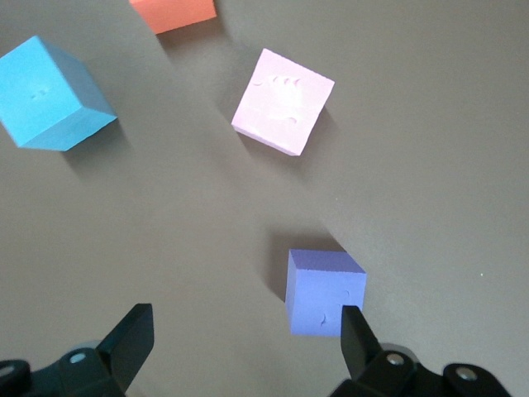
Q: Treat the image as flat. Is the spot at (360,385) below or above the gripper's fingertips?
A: In the image, the spot at (360,385) is below the gripper's fingertips.
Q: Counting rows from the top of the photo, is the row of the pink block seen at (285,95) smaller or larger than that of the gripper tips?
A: The row number is smaller for the pink block seen at (285,95).
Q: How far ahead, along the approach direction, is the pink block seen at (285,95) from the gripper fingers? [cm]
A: Along the gripper's pointing direction, the pink block seen at (285,95) lies ahead of the fingertips by 9.3 centimeters.
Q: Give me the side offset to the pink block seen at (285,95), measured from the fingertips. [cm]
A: Compared with the fingertips, the pink block seen at (285,95) sits off to the side by 2.4 centimeters right.
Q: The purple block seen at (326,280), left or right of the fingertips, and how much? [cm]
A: The left-right offset of the purple block seen at (326,280) with respect to the end effector is 5.9 centimeters right.
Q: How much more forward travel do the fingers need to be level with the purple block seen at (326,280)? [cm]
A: Measured along the approach axis, the fingertips are short of the purple block seen at (326,280) by 10.2 centimeters.
